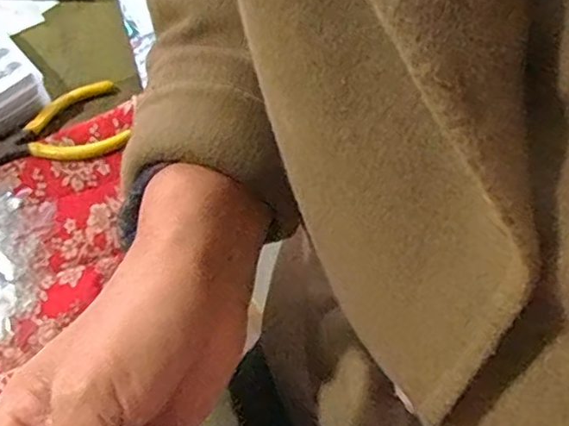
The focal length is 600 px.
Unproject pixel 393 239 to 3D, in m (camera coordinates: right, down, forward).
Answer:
(0.036, 0.008, 0.213)

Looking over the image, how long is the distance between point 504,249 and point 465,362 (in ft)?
0.133

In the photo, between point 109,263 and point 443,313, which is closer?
point 443,313

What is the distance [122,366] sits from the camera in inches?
7.84

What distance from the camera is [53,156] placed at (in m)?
0.379

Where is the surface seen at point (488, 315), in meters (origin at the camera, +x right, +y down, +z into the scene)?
(0.065, 0.032, 0.209)

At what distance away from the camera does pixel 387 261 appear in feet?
0.709

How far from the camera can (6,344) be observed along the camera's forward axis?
0.328 metres

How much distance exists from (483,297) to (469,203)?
31 mm

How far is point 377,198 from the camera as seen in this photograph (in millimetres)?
209

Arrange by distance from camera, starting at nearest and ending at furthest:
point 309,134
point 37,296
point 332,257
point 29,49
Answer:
1. point 309,134
2. point 332,257
3. point 37,296
4. point 29,49

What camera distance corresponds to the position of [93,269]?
0.353m

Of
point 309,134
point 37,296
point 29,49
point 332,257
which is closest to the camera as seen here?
point 309,134

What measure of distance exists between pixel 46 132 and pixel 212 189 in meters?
0.207

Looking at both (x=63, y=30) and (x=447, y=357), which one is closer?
(x=447, y=357)

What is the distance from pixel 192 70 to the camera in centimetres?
27.0

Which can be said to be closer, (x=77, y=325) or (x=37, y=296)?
(x=77, y=325)

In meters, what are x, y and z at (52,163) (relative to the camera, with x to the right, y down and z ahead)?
(-0.152, -0.032, 0.378)

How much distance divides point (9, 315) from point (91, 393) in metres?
0.170

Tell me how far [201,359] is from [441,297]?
88mm

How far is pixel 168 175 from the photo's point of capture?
253 millimetres

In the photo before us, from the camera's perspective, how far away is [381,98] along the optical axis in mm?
196

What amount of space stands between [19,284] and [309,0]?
0.251 metres
